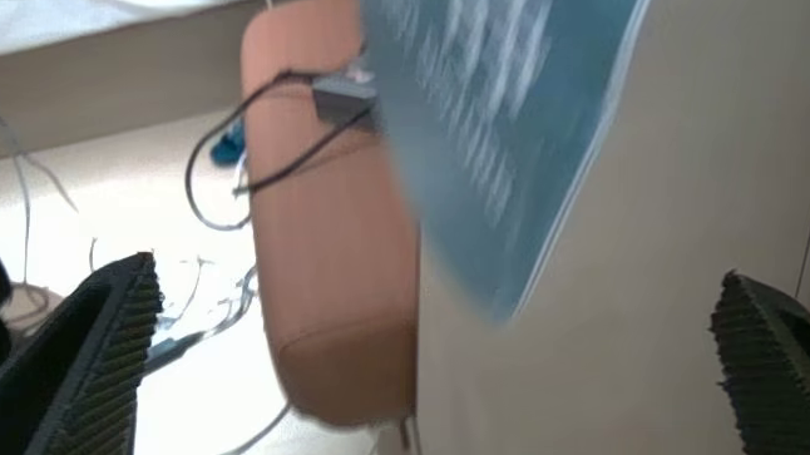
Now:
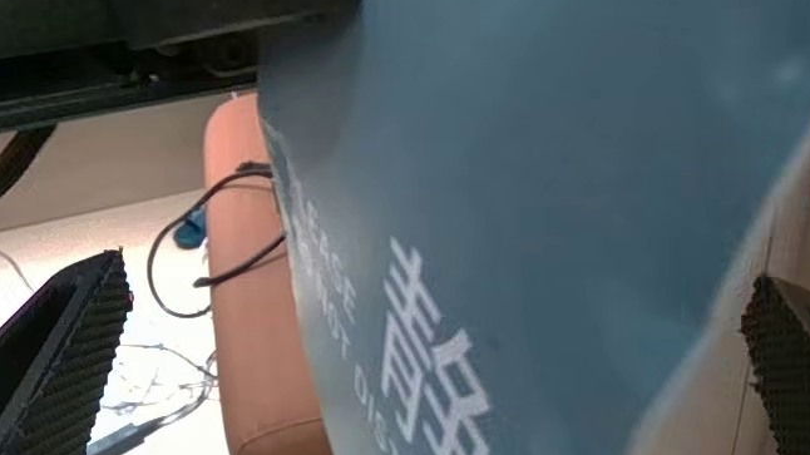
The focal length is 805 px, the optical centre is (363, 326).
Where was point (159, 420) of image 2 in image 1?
[199, 334]
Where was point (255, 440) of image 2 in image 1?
[296, 341]
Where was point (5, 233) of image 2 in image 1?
[48, 151]
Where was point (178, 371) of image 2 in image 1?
[217, 287]
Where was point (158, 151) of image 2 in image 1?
[195, 66]
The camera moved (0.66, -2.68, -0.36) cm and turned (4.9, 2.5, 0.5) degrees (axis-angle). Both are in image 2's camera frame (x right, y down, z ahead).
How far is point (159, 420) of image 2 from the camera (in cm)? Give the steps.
Same point in image 1: (199, 334)
Lens distortion: small
With the camera's turn undone = (199, 334) rotated by (-4.9, -2.5, -0.5) degrees = (162, 405)
Disparity in y = 405 - 420 = -15 px
Pixels from centre = 405 - 326 = 79 px
Depth = (focal length · move down - pixels from centre · move ahead) / disparity = (805 · (-2.68) - 79 · (-0.36)) / (-15) = (-2157.4 - (-28.44)) / (-15) = -2128.96 / (-15) = 141.9 cm
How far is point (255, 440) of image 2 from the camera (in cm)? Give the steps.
Same point in image 1: (296, 341)
Lens distortion: small
With the camera's turn undone = (296, 341) rotated by (-4.9, -2.5, -0.5) degrees = (260, 411)
Disparity in y = 411 - 440 = -29 px
Pixels from centre = 411 - 326 = 85 px
Depth = (focal length · move down - pixels from centre · move ahead) / disparity = (805 · (-2.68) - 85 · (-0.36)) / (-29) = (-2157.4 - (-30.6)) / (-29) = -2126.8 / (-29) = 73.3 cm
